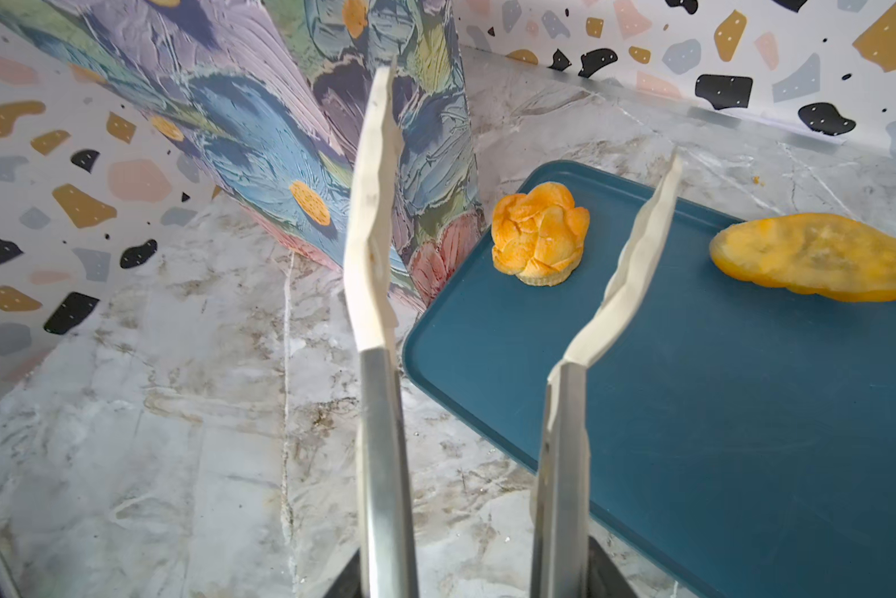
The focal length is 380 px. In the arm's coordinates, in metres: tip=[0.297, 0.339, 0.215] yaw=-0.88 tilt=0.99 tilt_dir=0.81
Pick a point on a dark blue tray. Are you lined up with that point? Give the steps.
Dark blue tray: at (769, 443)
Where the gripper would land if it went straight down: (525, 563)
Gap right in the image ≈ 0.173 m
Gap up in the image ≈ 0.066 m
Image right, in the arm's axes = (cos(yaw), sin(yaw)) = (cos(-0.88), sin(-0.88)) = (0.637, -0.771)
Image up, in the arm's axes = (-sin(yaw), cos(yaw)) = (0.771, 0.637)
Move = gap right × image right + gap up × image up = 0.173 × (0.637, -0.771) + 0.066 × (0.771, 0.637) = (0.161, -0.091) m
New position = tip + move = (0.297, 0.339) + (0.161, -0.091) = (0.458, 0.248) m
Length of the move = √(0.161² + (-0.091)²) = 0.185 m
Lined up (within 0.02 m)? 0.185 ≥ 0.02, so no
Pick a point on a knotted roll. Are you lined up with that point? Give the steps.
Knotted roll: at (539, 234)
Where the gripper would land if it went straight down: (525, 563)
Gap right in the image ≈ 0.030 m
Gap up in the image ≈ 0.219 m
Image right, in the arm's axes = (cos(yaw), sin(yaw)) = (cos(-0.88), sin(-0.88)) = (0.637, -0.771)
Image up, in the arm's axes = (-sin(yaw), cos(yaw)) = (0.771, 0.637)
Move = gap right × image right + gap up × image up = 0.030 × (0.637, -0.771) + 0.219 × (0.771, 0.637) = (0.188, 0.116) m
New position = tip + move = (0.297, 0.339) + (0.188, 0.116) = (0.485, 0.455) m
Length of the move = √(0.188² + 0.116²) = 0.221 m
Lined up (within 0.02 m)? 0.221 ≥ 0.02, so no
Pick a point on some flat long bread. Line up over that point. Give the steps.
Flat long bread: at (822, 257)
Where the gripper would land if it went straight down: (525, 563)
Gap right in the image ≈ 0.230 m
Gap up in the image ≈ 0.179 m
Image right, in the arm's axes = (cos(yaw), sin(yaw)) = (cos(-0.88), sin(-0.88)) = (0.637, -0.771)
Image up, in the arm's axes = (-sin(yaw), cos(yaw)) = (0.771, 0.637)
Move = gap right × image right + gap up × image up = 0.230 × (0.637, -0.771) + 0.179 × (0.771, 0.637) = (0.285, -0.063) m
New position = tip + move = (0.297, 0.339) + (0.285, -0.063) = (0.582, 0.276) m
Length of the move = √(0.285² + (-0.063)²) = 0.292 m
Lined up before the move (within 0.02 m)? 0.292 ≥ 0.02, so no
